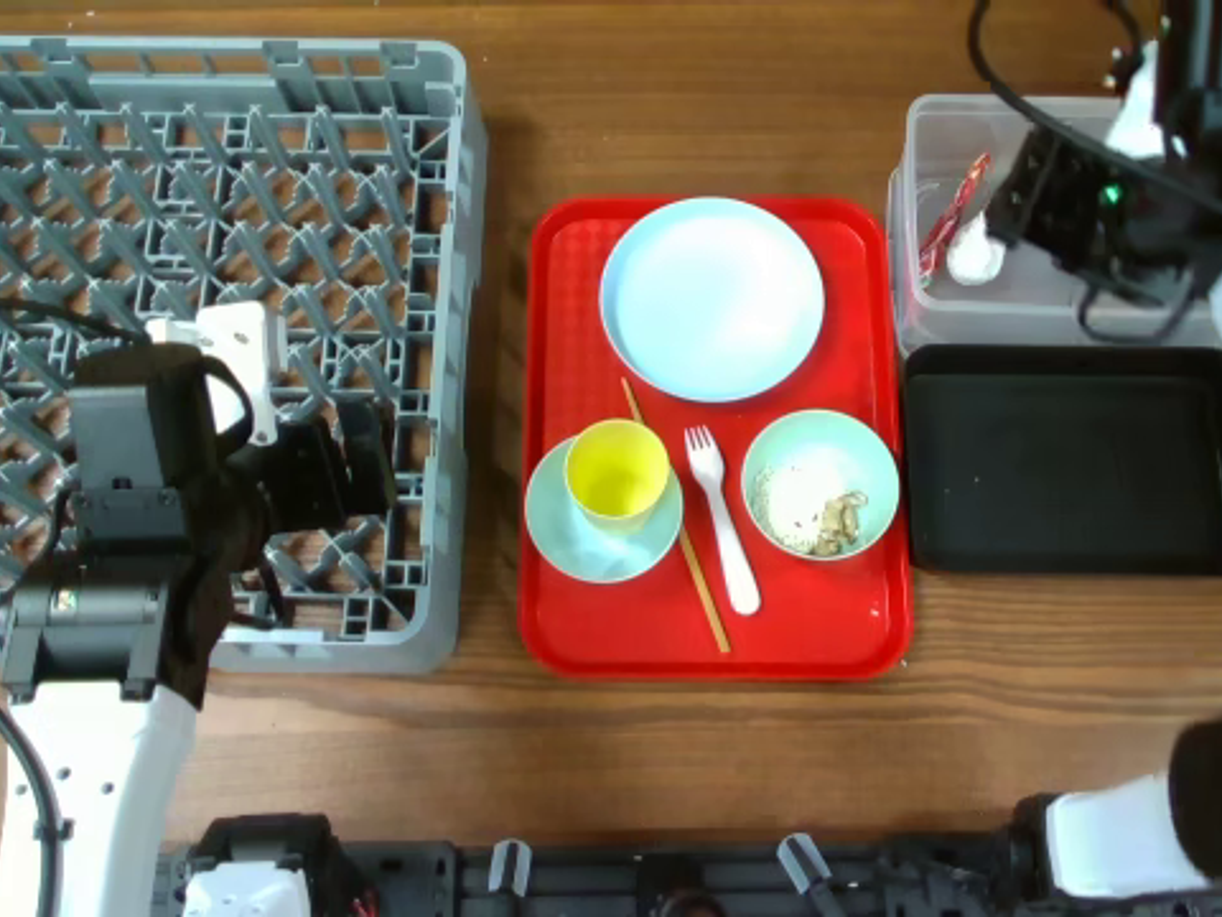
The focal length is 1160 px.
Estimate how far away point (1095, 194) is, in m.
0.627
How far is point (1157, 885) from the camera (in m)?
0.586
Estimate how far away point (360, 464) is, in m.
0.662
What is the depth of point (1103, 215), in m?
0.615
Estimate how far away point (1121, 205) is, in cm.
60.3
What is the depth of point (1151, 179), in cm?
57.8
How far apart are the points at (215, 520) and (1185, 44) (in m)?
0.519
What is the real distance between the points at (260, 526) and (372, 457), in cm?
7.9
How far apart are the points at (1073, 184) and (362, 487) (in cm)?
43.4
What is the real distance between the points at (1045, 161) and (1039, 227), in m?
0.037
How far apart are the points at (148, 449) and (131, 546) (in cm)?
5.0
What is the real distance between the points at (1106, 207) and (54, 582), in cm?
54.2
